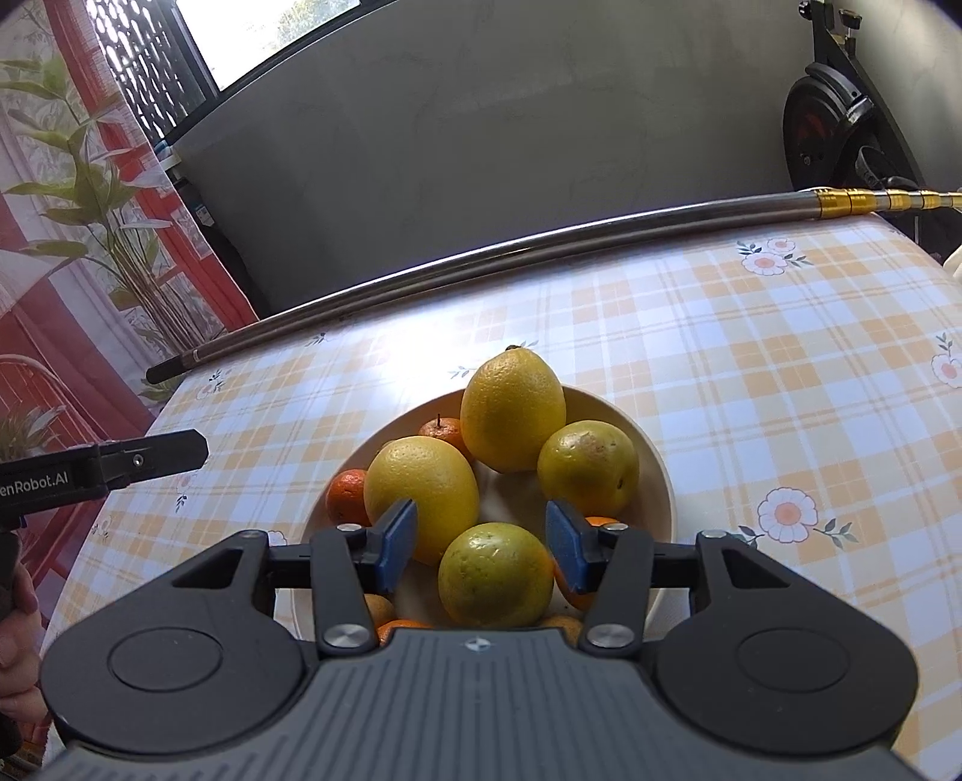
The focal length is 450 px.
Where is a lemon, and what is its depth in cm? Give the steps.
Position in the image: (512, 405)
Opposite edges: (478, 459), (544, 361)
Span in the image = √((544 - 478)² + (459 - 361)²) = 118 px
Actual span ≈ 5.9 cm
Depth = focal length × actual span / span in the image = 450 × 5.9 / 118 = 22.5 cm
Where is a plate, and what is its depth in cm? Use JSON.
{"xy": [509, 497], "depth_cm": 23.5}
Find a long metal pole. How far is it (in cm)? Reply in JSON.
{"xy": [819, 202], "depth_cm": 30.6}
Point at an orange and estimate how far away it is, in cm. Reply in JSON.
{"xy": [346, 492], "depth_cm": 23.2}
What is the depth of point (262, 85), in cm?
109.9
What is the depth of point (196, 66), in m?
1.12
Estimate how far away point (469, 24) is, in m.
0.95
